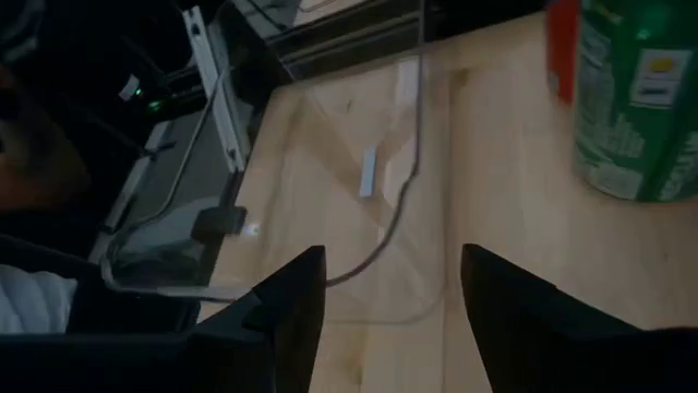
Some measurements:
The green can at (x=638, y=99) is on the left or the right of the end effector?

right

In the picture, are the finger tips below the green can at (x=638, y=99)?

yes

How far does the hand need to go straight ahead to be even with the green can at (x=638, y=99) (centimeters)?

4.1 centimeters

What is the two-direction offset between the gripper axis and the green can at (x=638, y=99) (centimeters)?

right by 9.7 centimeters, up by 4.4 centimeters

